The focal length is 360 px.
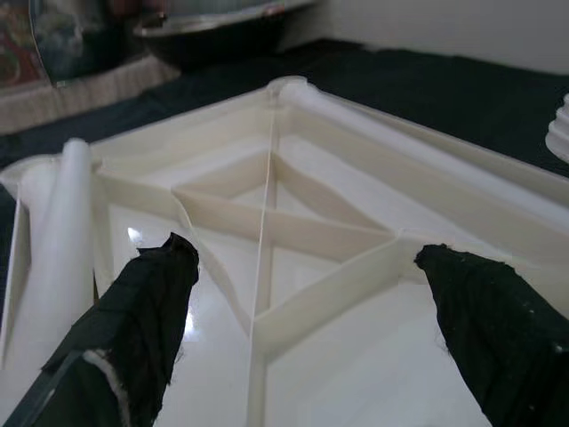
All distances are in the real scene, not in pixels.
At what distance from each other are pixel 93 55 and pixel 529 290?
106.4 centimetres

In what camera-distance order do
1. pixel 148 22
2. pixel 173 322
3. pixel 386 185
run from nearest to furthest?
pixel 173 322
pixel 386 185
pixel 148 22

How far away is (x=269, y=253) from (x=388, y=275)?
3.34 inches

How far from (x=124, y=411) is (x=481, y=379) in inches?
2.75

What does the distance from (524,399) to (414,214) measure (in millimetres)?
225

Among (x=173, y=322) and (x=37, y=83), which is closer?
(x=173, y=322)

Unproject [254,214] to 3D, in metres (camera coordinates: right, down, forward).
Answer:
(-0.025, 0.000, 0.284)

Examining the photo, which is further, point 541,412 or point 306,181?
point 306,181

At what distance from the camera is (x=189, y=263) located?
98 mm

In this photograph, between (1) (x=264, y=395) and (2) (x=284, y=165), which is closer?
(1) (x=264, y=395)

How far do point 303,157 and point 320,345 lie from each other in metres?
0.215

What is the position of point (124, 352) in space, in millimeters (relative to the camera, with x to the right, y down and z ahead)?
(-28, 24, 62)

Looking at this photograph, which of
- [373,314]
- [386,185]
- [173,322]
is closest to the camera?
[173,322]

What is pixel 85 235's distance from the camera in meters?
0.242

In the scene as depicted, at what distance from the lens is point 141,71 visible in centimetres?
94.6

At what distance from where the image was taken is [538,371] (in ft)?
0.204

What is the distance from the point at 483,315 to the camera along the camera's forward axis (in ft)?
0.250

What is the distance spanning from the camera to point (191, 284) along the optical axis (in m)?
0.099

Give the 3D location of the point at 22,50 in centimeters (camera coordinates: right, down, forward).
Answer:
(-61.1, -38.0, 83.4)

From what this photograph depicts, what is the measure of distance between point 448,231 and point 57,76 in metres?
0.969

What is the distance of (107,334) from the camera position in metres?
0.060

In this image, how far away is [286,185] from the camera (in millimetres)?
336

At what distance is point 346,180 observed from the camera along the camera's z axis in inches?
13.00
